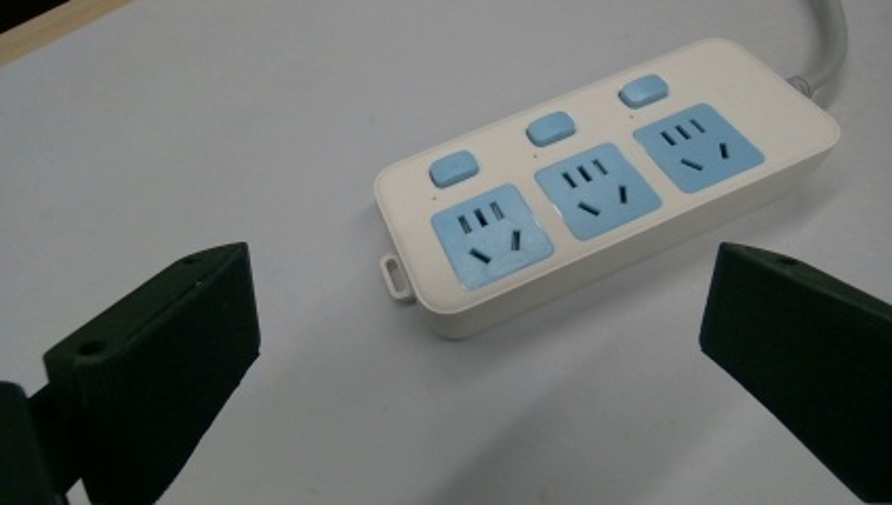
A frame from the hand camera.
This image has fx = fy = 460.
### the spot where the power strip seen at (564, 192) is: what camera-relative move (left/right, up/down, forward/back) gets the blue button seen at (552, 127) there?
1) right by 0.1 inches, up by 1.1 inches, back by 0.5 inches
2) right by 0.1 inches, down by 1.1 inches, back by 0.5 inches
2)

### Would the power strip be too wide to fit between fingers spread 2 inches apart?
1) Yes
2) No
1)

